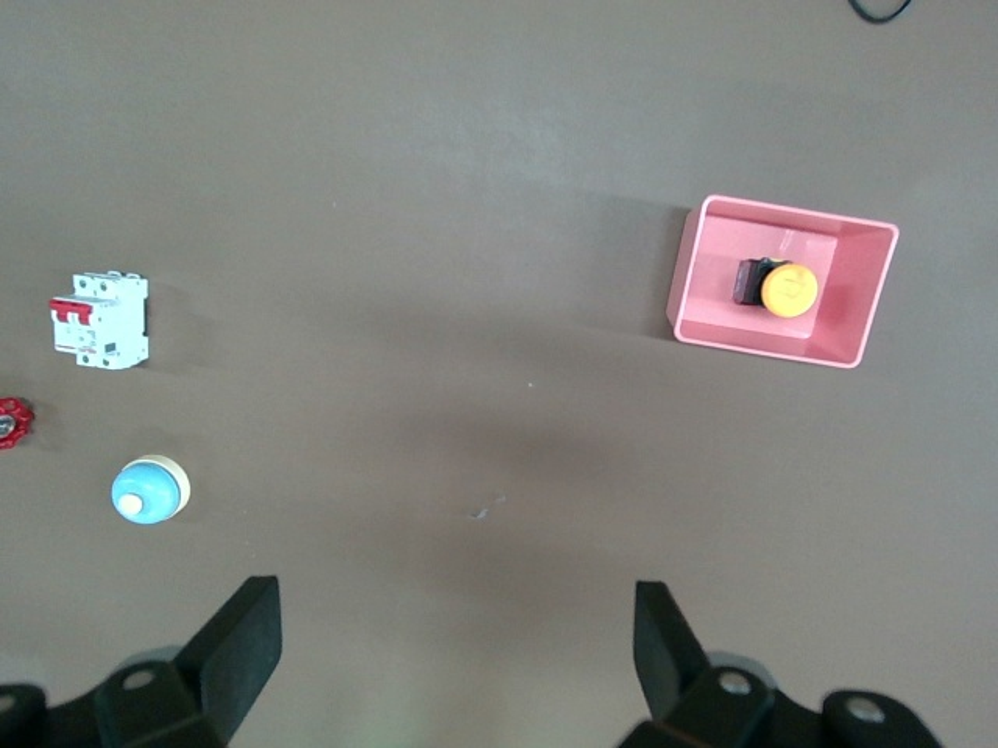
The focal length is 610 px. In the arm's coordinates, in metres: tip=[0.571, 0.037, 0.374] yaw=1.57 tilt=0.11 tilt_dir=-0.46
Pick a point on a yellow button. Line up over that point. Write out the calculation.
Yellow button: pixel (791, 284)
Going straight down, the gripper lands at: (506, 352)
Offset right in the image ≈ 0.210 m
Offset up in the image ≈ 0.063 m
Image right, in the arm's axes = (cos(yaw), sin(yaw)) = (cos(1.57), sin(1.57)) = (0.001, 1.000)
Image up, in the arm's axes = (-sin(yaw), cos(yaw)) = (-1.000, 0.001)
Move = offset right × image right + offset up × image up = 0.210 × (0.001, 1.000) + 0.063 × (-1.000, 0.001) = (-0.063, 0.210) m
Goal = tip + move = (0.571, 0.037) + (-0.063, 0.210) = (0.508, 0.247) m
Length of the move = √((-0.063)² + 0.210²) = 0.219 m
Lined up before moving (within 0.02 m)? 0.219 ≥ 0.02, so no
